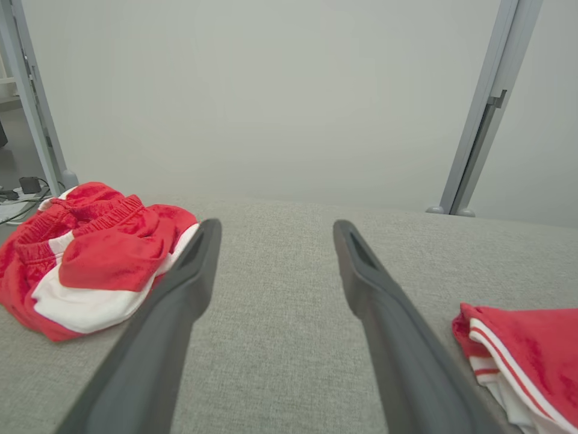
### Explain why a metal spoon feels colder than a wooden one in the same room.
Metal conducts heat away from your hand faster than wood does, so it feels colder even at the same temperature.

### Along the viewing direction, how far away is pixel (527, 368)?
6.8in

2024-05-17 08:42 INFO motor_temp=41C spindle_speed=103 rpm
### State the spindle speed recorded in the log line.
103 rpm

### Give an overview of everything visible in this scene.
Two grey gripper fingers reach over a grey, textured surface, with a crumpled red and white garment on the left and a more neatly folded red and white fabric item at the right edge. Behind the surface are pale, plain panels with metallic posts, and some dark cables and small items can be seen at the far left.

### How far is pixel (173, 149) from where the picture was taken?
28.6in

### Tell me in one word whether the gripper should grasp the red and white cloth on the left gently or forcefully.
Gently

### Which is nearest the camera out of the crumpled garment at (88, 252) and pixel (339, 173)?
the crumpled garment at (88, 252)

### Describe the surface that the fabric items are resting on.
They are resting on a flat, grey surface with a woven, fabric-like texture.

